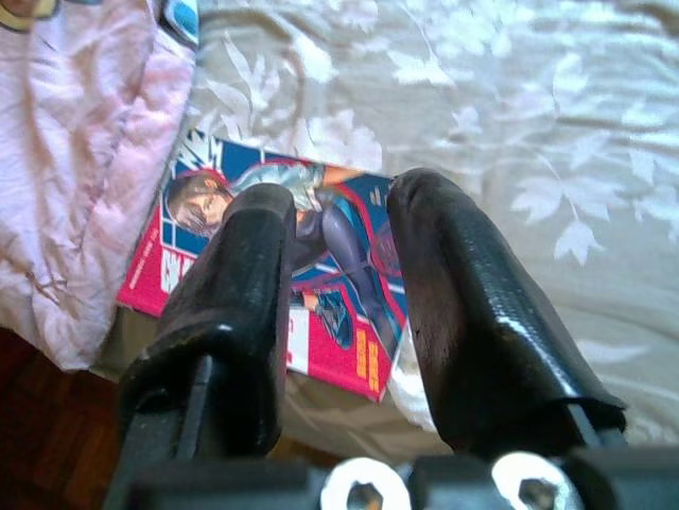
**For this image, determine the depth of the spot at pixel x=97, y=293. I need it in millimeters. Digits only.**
282

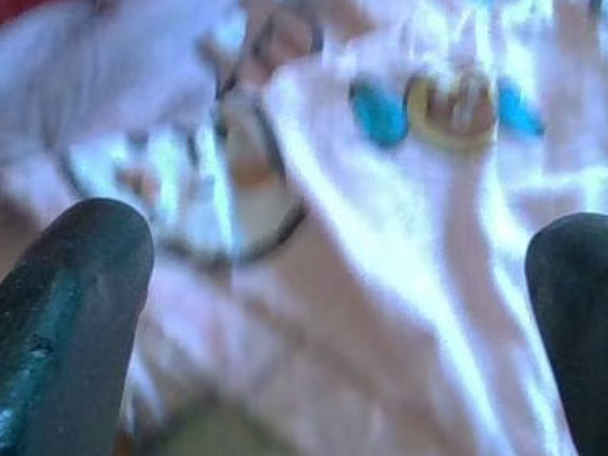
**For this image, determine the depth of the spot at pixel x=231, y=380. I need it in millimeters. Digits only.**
330

